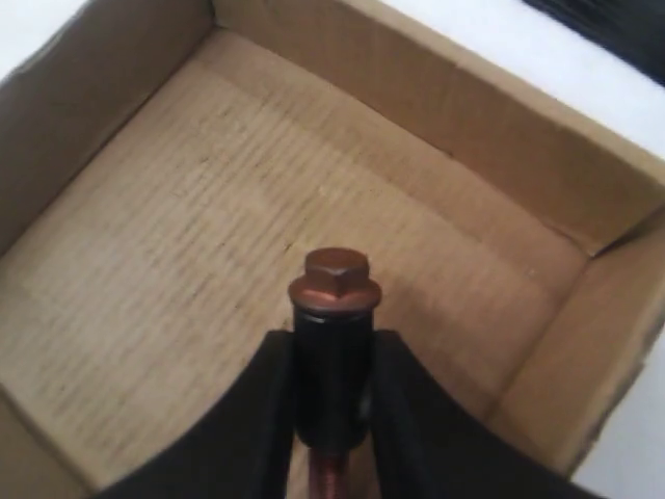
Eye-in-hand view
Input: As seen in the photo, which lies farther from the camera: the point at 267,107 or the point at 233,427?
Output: The point at 267,107 is deeper.
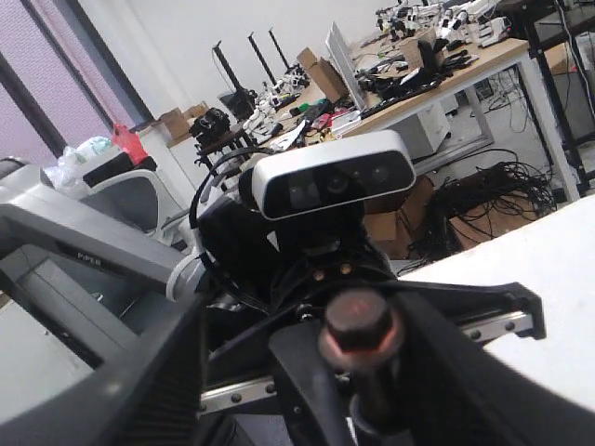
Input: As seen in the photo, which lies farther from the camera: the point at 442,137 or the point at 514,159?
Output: The point at 442,137 is deeper.
